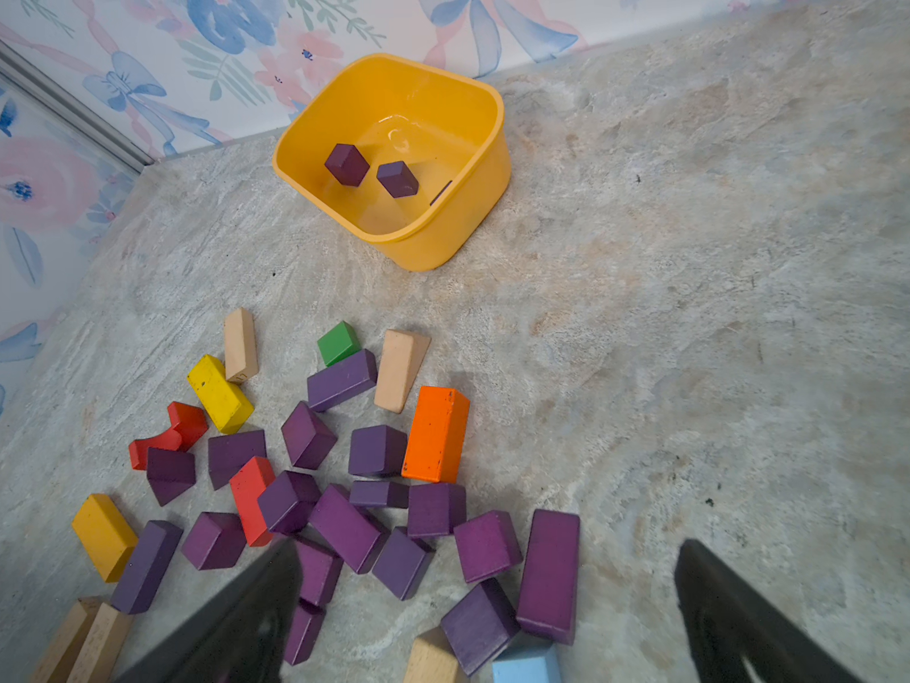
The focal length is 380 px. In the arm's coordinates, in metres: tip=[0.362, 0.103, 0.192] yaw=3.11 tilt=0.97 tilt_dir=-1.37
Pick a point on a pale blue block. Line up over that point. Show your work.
Pale blue block: pixel (538, 660)
Where the gripper would land: (584, 555)
Error right in the image: about -0.027 m
Error up in the image: about -0.047 m
Image right, in the arm's axes = (cos(yaw), sin(yaw)) = (cos(3.11), sin(3.11)) = (-1.000, 0.032)
Image up, in the arm's axes = (-sin(yaw), cos(yaw)) = (-0.032, -1.000)
Move = error right * image right + error up * image up = -0.027 * (-1.000, 0.032) + (-0.047) * (-0.032, -1.000) = (0.029, 0.046) m
Target = tip + move = (0.362, 0.103) + (0.029, 0.046) = (0.391, 0.149) m
Distance to move = sqrt(0.029^2 + 0.046^2) = 0.054 m
Lined up already (within 0.02 m)? 0.054 >= 0.02, so no
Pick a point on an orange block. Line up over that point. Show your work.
Orange block: pixel (435, 442)
Where the gripper would land: (584, 555)
Error right in the image: about -0.096 m
Error up in the image: about 0.067 m
Image right, in the arm's axes = (cos(yaw), sin(yaw)) = (cos(3.11), sin(3.11)) = (-1.000, 0.032)
Image up, in the arm's axes = (-sin(yaw), cos(yaw)) = (-0.032, -1.000)
Move = error right * image right + error up * image up = -0.096 * (-1.000, 0.032) + 0.067 * (-0.032, -1.000) = (0.094, -0.070) m
Target = tip + move = (0.362, 0.103) + (0.094, -0.070) = (0.456, 0.033) m
Distance to move = sqrt(0.094^2 + (-0.070)^2) = 0.117 m
Lined up already (within 0.02 m)? 0.117 >= 0.02, so no
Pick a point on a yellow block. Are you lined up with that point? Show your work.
Yellow block: pixel (223, 399)
Where the gripper would land: (584, 555)
Error right in the image: about -0.341 m
Error up in the image: about 0.125 m
Image right, in the arm's axes = (cos(yaw), sin(yaw)) = (cos(3.11), sin(3.11)) = (-1.000, 0.032)
Image up, in the arm's axes = (-sin(yaw), cos(yaw)) = (-0.032, -1.000)
Move = error right * image right + error up * image up = -0.341 * (-1.000, 0.032) + 0.125 * (-0.032, -1.000) = (0.337, -0.136) m
Target = tip + move = (0.362, 0.103) + (0.337, -0.136) = (0.699, -0.033) m
Distance to move = sqrt(0.337^2 + (-0.136)^2) = 0.363 m
Lined up (within 0.02 m)? 0.363 >= 0.02, so no
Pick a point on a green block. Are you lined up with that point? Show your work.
Green block: pixel (336, 345)
Where the gripper would land: (584, 555)
Error right in the image: about -0.211 m
Error up in the image: about 0.161 m
Image right, in the arm's axes = (cos(yaw), sin(yaw)) = (cos(3.11), sin(3.11)) = (-1.000, 0.032)
Image up, in the arm's axes = (-sin(yaw), cos(yaw)) = (-0.032, -1.000)
Move = error right * image right + error up * image up = -0.211 * (-1.000, 0.032) + 0.161 * (-0.032, -1.000) = (0.206, -0.168) m
Target = tip + move = (0.362, 0.103) + (0.206, -0.168) = (0.568, -0.065) m
Distance to move = sqrt(0.206^2 + (-0.168)^2) = 0.266 m
Lined up (within 0.02 m)? 0.266 >= 0.02, so no
